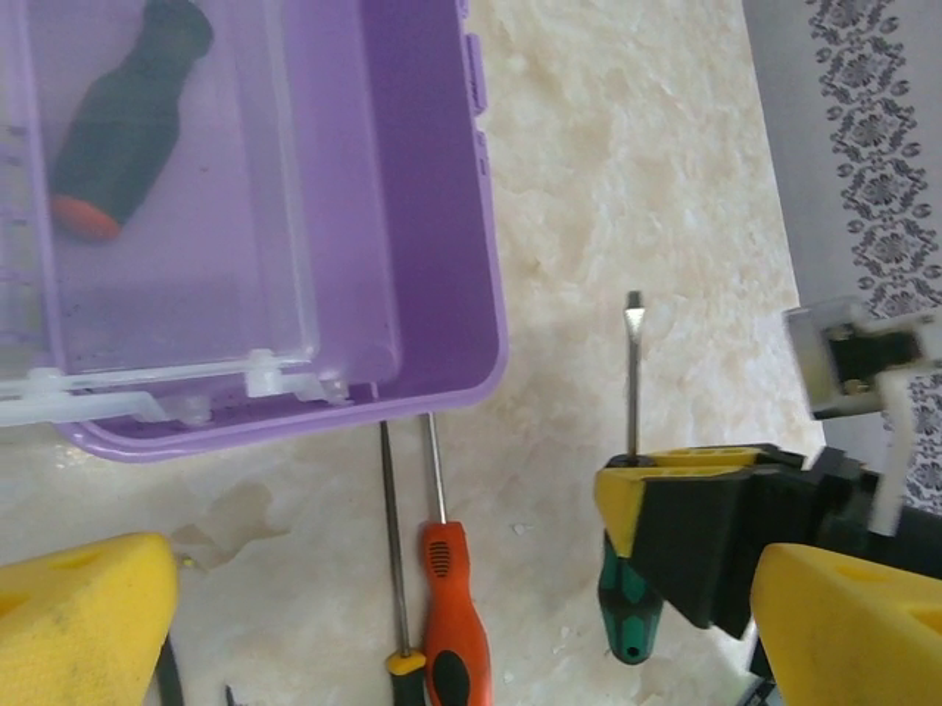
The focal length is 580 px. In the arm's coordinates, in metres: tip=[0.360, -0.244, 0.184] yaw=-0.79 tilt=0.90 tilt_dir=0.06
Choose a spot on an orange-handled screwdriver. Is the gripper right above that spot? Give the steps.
Orange-handled screwdriver: pixel (446, 587)
Where the gripper would land: (184, 504)
Gap right in the image ≈ 0.114 m
Gap up in the image ≈ -0.041 m
Image right, in the arm's axes = (cos(yaw), sin(yaw)) = (cos(-0.79), sin(-0.79)) = (0.704, -0.710)
Image up, in the arm's axes = (-sin(yaw), cos(yaw)) = (0.710, 0.704)
Move = gap right · image right + gap up · image up = 0.114 · (0.704, -0.710) + (-0.041) · (0.710, 0.704) = (0.051, -0.110) m
Target = tip + move = (0.360, -0.244) + (0.051, -0.110) = (0.411, -0.354) m
Distance to move = √(0.051² + (-0.110)²) = 0.121 m
Lined up (within 0.02 m)? 0.121 ≥ 0.02, so no
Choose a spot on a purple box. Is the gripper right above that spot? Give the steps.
Purple box: pixel (429, 221)
Where the gripper would land: (184, 504)
Gap right in the image ≈ 0.084 m
Gap up in the image ≈ 0.125 m
Image right, in the arm's axes = (cos(yaw), sin(yaw)) = (cos(-0.79), sin(-0.79)) = (0.704, -0.710)
Image up, in the arm's axes = (-sin(yaw), cos(yaw)) = (0.710, 0.704)
Move = gap right · image right + gap up · image up = 0.084 · (0.704, -0.710) + 0.125 · (0.710, 0.704) = (0.148, 0.028) m
Target = tip + move = (0.360, -0.244) + (0.148, 0.028) = (0.508, -0.216) m
Distance to move = √(0.148² + 0.028²) = 0.151 m
Lined up (within 0.02 m)? 0.151 ≥ 0.02, so no
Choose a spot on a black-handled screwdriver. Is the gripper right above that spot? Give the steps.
Black-handled screwdriver: pixel (133, 127)
Where the gripper would land: (184, 504)
Gap right in the image ≈ -0.032 m
Gap up in the image ≈ 0.143 m
Image right, in the arm's axes = (cos(yaw), sin(yaw)) = (cos(-0.79), sin(-0.79)) = (0.704, -0.710)
Image up, in the arm's axes = (-sin(yaw), cos(yaw)) = (0.710, 0.704)
Move = gap right · image right + gap up · image up = -0.032 · (0.704, -0.710) + 0.143 · (0.710, 0.704) = (0.079, 0.123) m
Target = tip + move = (0.360, -0.244) + (0.079, 0.123) = (0.439, -0.121) m
Distance to move = √(0.079² + 0.123²) = 0.146 m
Lined up (within 0.02 m)? 0.146 ≥ 0.02, so no
